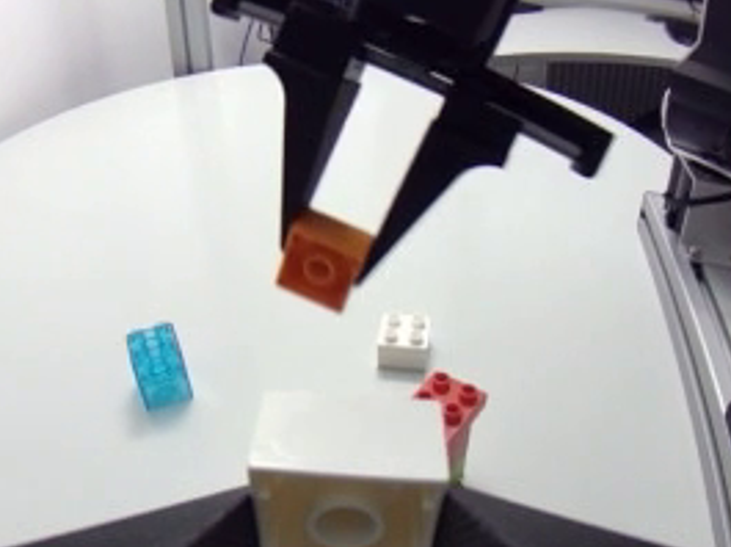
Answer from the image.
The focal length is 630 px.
If the blue brick seen at (x=158, y=363) slid into the white duplo block seen at (x=348, y=459), which way would the white duplo block seen at (x=348, y=459) get knocked from the camera's view, left or right?
Options: left | right
right
If this photo were converted to a disparity image with closer points shown lighter, which would be darker, the orange brick seen at (x=324, y=244) or the blue brick seen at (x=158, y=363)?
Options: the blue brick | the orange brick
the blue brick
To push the blue brick seen at (x=158, y=363) away from the orange brick seen at (x=324, y=244), should I put my hand on the right or left side of the blue brick seen at (x=158, y=363), as seen from the camera?
Options: right | left
right
